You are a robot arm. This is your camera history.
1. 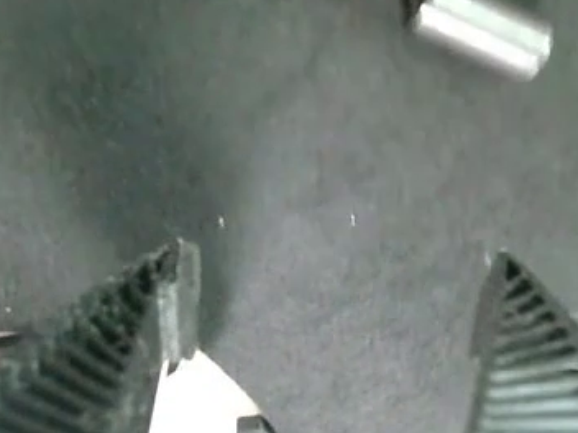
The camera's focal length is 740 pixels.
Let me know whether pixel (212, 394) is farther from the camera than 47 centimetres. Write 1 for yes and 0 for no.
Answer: 0
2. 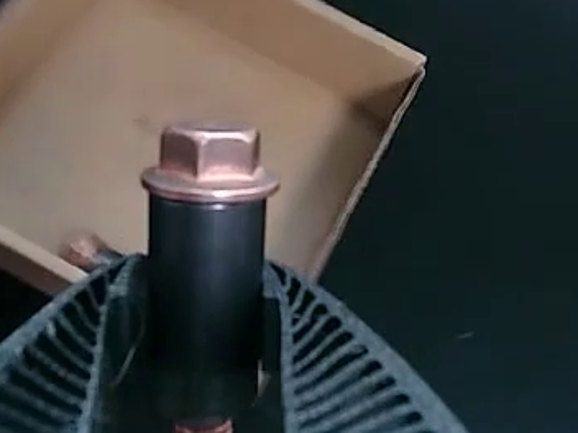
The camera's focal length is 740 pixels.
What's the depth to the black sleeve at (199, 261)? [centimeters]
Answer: 11.6
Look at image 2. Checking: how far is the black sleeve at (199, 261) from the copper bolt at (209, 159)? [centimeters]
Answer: 1.6
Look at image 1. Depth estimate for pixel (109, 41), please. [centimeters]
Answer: 20.0
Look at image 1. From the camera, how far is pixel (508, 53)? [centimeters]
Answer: 19.0
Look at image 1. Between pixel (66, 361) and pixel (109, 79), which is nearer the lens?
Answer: pixel (66, 361)
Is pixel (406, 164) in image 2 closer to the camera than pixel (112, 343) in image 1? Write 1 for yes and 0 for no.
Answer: 0
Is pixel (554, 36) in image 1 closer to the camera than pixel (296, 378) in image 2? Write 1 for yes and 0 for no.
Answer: 0
